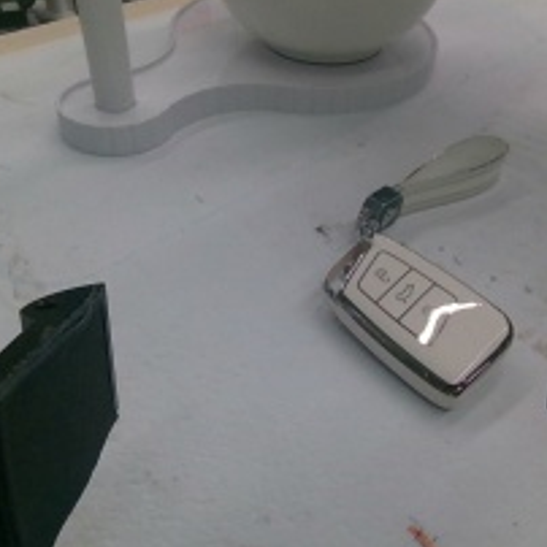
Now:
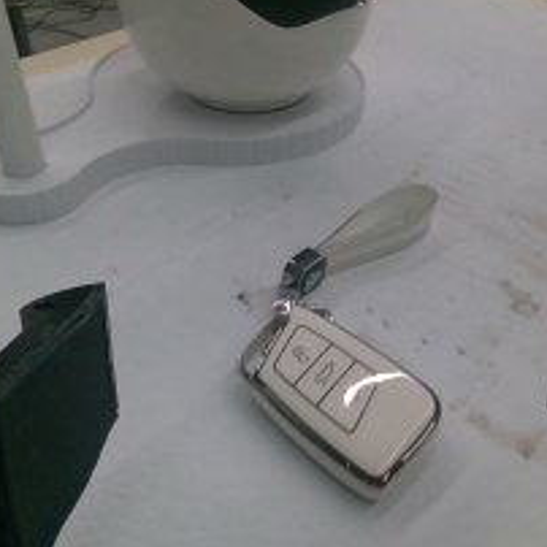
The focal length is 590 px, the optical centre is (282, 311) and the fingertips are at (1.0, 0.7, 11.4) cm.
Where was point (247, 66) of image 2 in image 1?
[329, 17]
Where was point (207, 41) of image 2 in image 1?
out of view
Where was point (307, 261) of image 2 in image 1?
[385, 198]
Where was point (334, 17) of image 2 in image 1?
out of view
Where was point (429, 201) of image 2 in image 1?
[499, 154]
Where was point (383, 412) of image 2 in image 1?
[459, 332]
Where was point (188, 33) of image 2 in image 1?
out of view
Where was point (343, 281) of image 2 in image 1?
[416, 220]
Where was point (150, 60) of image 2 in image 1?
[234, 10]
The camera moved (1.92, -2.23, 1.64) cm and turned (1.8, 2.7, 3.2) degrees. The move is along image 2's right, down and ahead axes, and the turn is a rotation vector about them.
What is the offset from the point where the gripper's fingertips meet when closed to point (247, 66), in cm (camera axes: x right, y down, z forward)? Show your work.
Match in image 1: (329, 17)
Lens distortion: small
With the camera's turn undone = (329, 17) rotated by (-1.8, -2.7, -3.2) degrees = (285, 39)
Disparity in x = 285 - 247 = 38 px
Pixels from centre = 285 - 282 = 3 px
Depth = (focal length * move right - pixels from centre * move ahead) / disparity = (590 * 1.92 - 3 * 1.64) / 38 = (1132.8 - 4.92) / 38 = 1127.88 / 38 = 29.7 cm
Right of the camera = (x - centre x) * depth / focal length = (247 - 282) * 29.7 / 590 = -1.8 cm
Down from the camera = (y - centre y) * depth / focal length = (66 - 311) * 29.7 / 590 = -12.3 cm
Offset = (right, down, depth) - fingertips = (-1.8, -12.3, 29.7) - (1.0, 0.7, 11.4) = (-2.8, -13.0, 18.3) cm
If I closed now, would that point be between the fingertips? no
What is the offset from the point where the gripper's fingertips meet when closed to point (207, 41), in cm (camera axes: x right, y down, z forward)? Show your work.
Match in image 1: out of view, so can't triangulate
Depth by eye ~ 28.0 cm
Right of the camera = (x - centre x) * depth / focal length = (207 - 282) * 28.0 / 590 = -3.6 cm
Down from the camera = (y - centre y) * depth / focal length = (41 - 311) * 28.0 / 590 = -12.8 cm
Offset = (right, down, depth) - fingertips = (-3.6, -12.8, 28.0) - (1.0, 0.7, 11.4) = (-4.6, -13.5, 16.6) cm
If I closed now, would that point be between the fingertips? no
